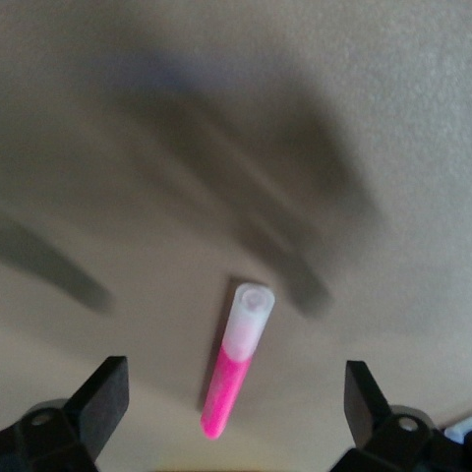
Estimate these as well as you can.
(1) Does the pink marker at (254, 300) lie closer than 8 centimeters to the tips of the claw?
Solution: yes
